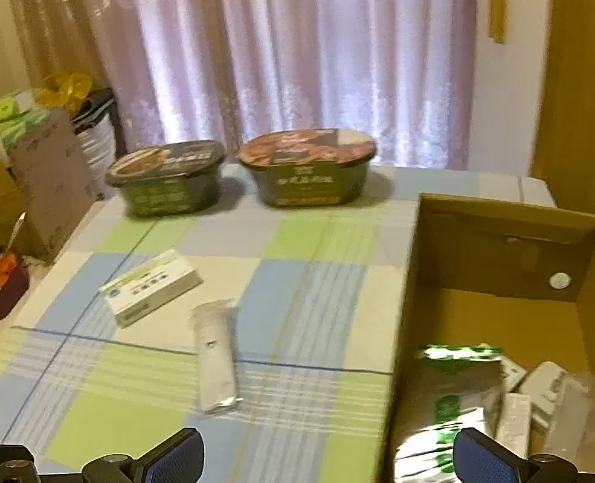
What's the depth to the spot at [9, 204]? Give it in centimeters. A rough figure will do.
About 117cm.

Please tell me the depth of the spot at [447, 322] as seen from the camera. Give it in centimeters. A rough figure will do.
It's 49cm away.

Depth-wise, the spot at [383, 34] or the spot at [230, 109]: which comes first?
The spot at [383, 34] is the nearer one.

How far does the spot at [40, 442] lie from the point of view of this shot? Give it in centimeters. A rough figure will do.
Close to 41cm.

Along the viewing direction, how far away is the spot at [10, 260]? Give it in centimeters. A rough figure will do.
Roughly 113cm from the viewpoint.

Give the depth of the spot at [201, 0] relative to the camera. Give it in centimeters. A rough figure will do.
Around 143cm.

